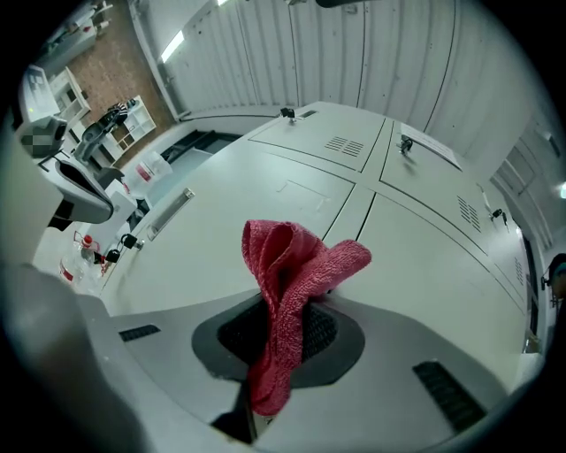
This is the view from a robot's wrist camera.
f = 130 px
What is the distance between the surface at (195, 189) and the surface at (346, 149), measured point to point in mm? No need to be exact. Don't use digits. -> two hundred eighty-six millimetres
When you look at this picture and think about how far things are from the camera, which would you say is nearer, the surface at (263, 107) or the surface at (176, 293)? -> the surface at (176, 293)
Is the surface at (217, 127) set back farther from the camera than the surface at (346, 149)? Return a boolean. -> true
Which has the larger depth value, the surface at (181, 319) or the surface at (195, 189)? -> the surface at (195, 189)
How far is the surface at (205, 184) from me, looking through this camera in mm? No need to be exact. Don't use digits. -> two hundred ten millimetres
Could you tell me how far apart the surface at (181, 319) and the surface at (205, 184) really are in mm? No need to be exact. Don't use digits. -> two hundred eight millimetres
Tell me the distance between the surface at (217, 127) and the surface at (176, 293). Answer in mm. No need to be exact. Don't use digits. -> three thousand one hundred sixty-four millimetres
